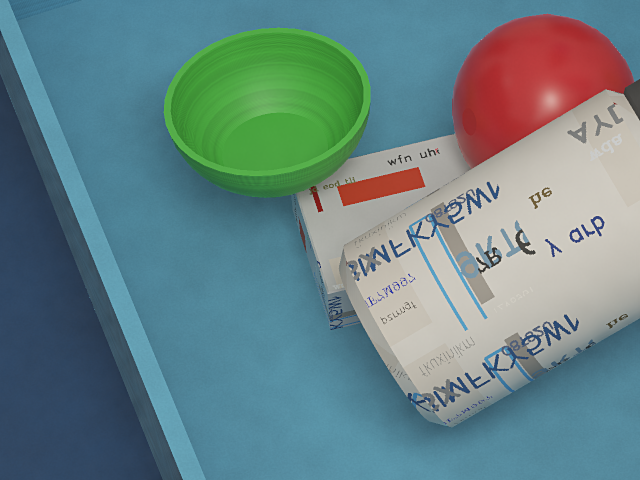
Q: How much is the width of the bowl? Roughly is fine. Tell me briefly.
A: About 0.09 meters across.
